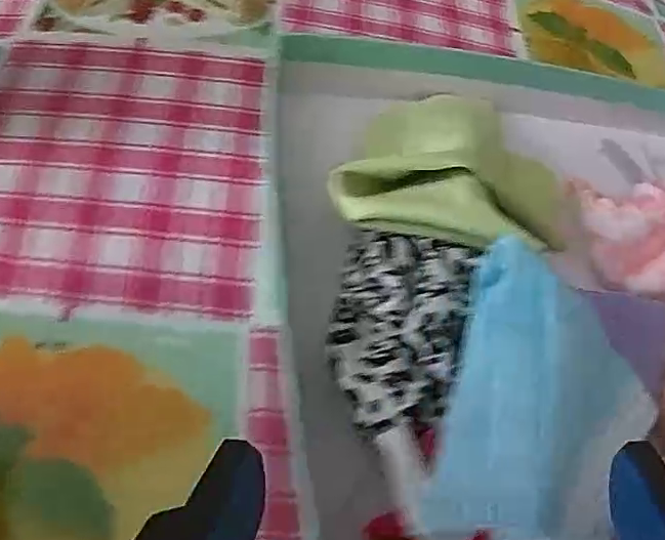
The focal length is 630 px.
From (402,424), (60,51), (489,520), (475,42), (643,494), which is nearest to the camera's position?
(643,494)

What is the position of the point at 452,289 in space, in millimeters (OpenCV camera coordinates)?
(34, 6, 176)

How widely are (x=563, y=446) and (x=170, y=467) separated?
110mm

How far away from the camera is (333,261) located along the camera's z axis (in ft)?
0.710

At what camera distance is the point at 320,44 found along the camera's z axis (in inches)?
9.16

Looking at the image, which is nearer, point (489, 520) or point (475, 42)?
point (489, 520)

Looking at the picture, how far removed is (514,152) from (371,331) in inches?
4.79

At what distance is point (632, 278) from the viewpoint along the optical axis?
223 mm

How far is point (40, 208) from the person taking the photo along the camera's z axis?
8.11 inches

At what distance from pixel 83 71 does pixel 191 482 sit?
0.559 feet

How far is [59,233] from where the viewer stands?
20.3 cm

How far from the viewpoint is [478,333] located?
6.20 inches

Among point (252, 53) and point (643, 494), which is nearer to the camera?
point (643, 494)

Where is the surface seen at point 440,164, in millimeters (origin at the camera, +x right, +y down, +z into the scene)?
(34, -34, 196)

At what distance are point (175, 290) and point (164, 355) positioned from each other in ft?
0.075

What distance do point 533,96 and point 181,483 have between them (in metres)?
0.217

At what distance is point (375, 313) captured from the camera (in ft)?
0.579

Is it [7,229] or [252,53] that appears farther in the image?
[252,53]

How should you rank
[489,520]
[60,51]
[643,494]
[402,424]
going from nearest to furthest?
[643,494] → [489,520] → [402,424] → [60,51]

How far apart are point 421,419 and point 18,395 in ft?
0.401

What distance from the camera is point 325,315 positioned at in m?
0.206

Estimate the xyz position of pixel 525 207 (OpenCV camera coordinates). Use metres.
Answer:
(0.069, -0.023, 0.219)

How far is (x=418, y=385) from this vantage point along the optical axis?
0.171 metres
